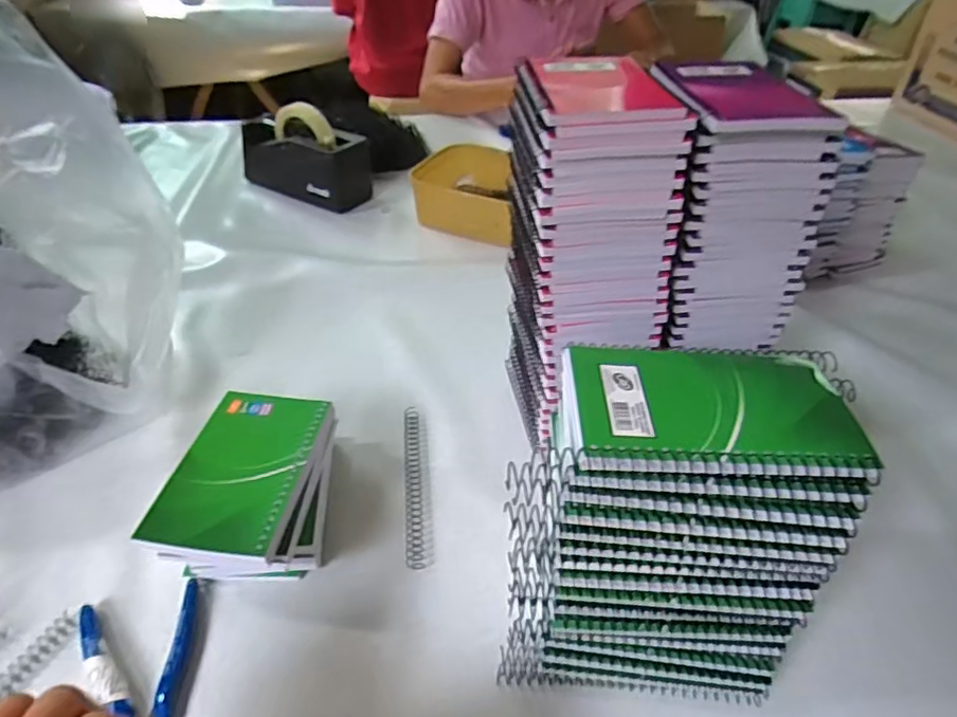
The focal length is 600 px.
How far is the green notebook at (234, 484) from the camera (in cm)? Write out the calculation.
Edge pixels: (132, 534), (317, 533)
True span ≈ 12.2 cm
Span in the image = √((317 − 132)² + (534 − 533)²) = 185 px
Depth = focal length × true span / span in the image = 600 × 12.2 / 185 = 39.6 cm
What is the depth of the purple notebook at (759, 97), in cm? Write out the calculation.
Edge pixels: (649, 69), (846, 127)
True span ≈ 13.6 cm
Span in the image = √((846 − 649)² + (127 − 69)²) = 205 px
Depth = focal length × true span / span in the image = 600 × 13.6 / 205 = 39.8 cm
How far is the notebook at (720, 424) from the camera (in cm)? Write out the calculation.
Edge pixels: (560, 410), (863, 428)
True span ≈ 14.7 cm
Span in the image = √((863 − 560)² + (428 − 410)²) = 304 px
Depth = focal length × true span / span in the image = 600 × 14.7 / 304 = 29.0 cm
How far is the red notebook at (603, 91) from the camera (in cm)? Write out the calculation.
Edge pixels: (518, 71), (689, 116)
True span ≈ 11.8 cm
Span in the image = √((689 − 518)² + (116 − 71)²) = 177 px
Depth = focal length × true span / span in the image = 600 × 11.8 / 177 = 40.0 cm
